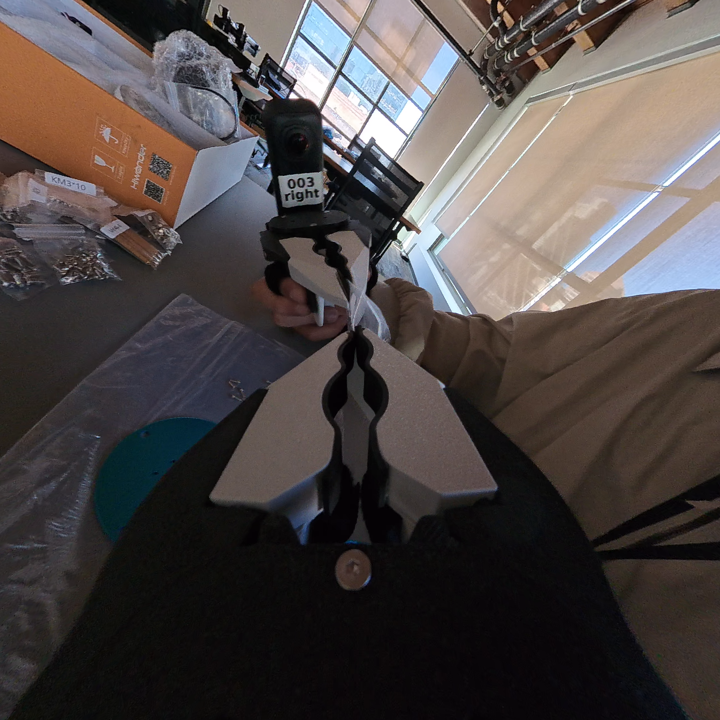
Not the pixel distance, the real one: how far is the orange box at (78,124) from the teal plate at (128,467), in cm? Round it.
about 30 cm
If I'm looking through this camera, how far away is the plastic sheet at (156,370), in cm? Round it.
about 20 cm
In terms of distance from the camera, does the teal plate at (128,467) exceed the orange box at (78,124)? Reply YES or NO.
NO
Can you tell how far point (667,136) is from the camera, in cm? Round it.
about 202 cm
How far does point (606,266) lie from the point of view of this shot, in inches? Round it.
about 77 in
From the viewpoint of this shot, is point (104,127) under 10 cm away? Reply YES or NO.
NO
